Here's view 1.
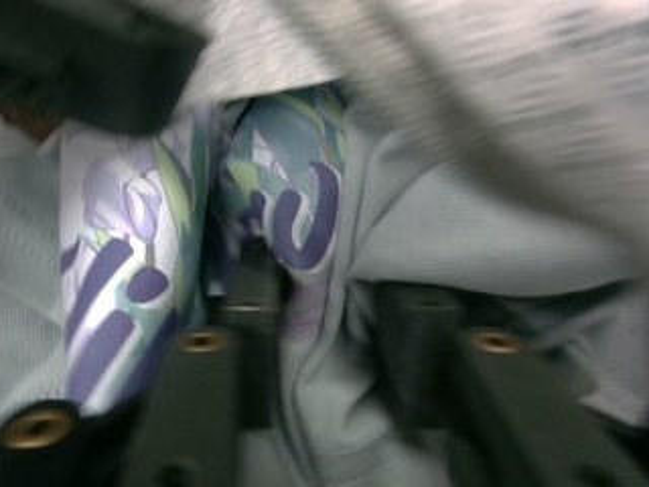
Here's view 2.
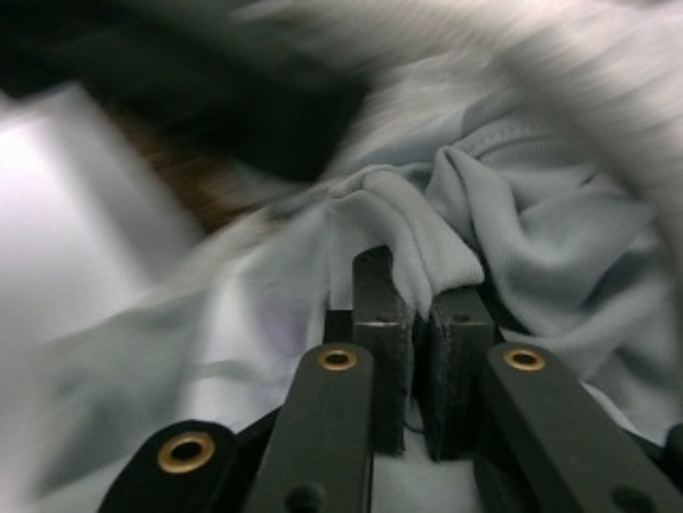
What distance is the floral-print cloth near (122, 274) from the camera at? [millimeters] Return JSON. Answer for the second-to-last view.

{"result_mm": 70}

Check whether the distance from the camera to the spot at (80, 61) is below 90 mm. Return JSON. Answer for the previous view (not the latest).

{"result": true}

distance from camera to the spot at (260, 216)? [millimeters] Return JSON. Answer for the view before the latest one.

{"result_mm": 86}

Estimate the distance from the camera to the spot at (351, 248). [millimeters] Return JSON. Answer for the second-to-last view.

{"result_mm": 85}

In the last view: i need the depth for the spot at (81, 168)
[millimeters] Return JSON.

{"result_mm": 252}

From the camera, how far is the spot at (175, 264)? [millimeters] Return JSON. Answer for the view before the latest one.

{"result_mm": 74}

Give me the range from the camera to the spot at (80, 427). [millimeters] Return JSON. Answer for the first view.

{"result_mm": 53}

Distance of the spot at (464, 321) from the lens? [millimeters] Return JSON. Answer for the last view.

{"result_mm": 75}

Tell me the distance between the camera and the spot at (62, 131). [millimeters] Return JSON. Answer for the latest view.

{"result_mm": 276}

